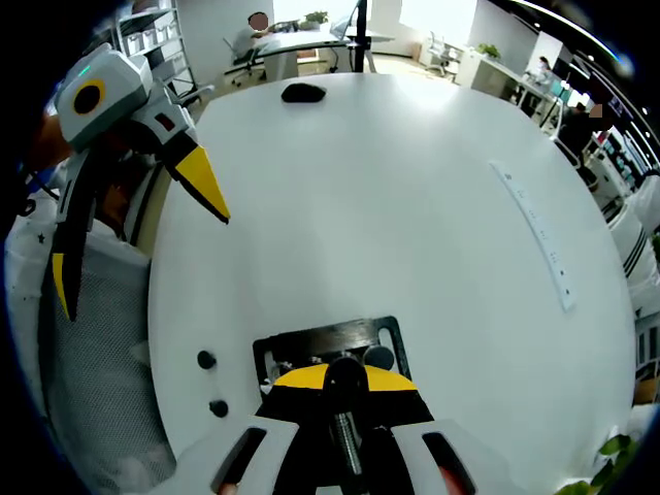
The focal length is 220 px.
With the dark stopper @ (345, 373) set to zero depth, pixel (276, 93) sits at 27.8 centimetres.
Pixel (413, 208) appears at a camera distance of 25.5 centimetres.
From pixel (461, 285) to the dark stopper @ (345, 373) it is 17.0 centimetres.
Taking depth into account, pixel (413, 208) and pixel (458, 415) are 24.5 centimetres apart.
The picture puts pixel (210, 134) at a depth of 33.0 centimetres.
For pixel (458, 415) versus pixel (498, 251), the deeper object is pixel (498, 251).
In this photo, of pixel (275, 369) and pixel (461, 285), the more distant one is pixel (461, 285).
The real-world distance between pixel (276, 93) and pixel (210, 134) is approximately 19.8 centimetres.
